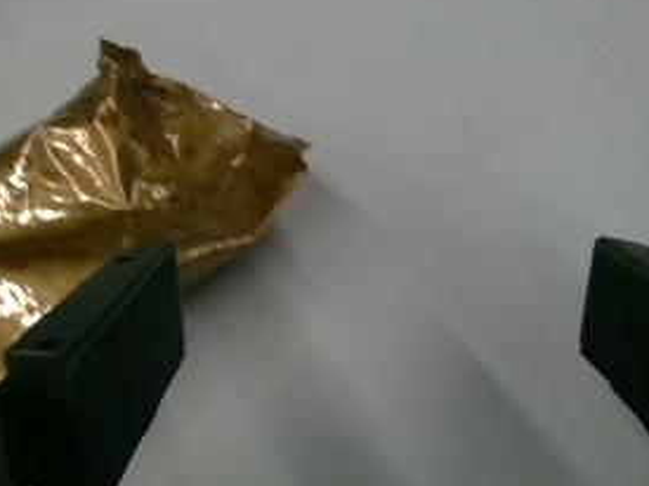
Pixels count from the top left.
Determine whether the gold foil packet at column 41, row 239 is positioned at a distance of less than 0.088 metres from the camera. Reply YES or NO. NO
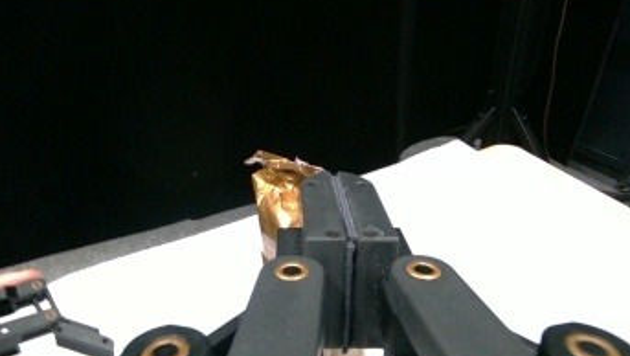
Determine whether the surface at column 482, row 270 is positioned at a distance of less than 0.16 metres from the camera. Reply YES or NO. NO
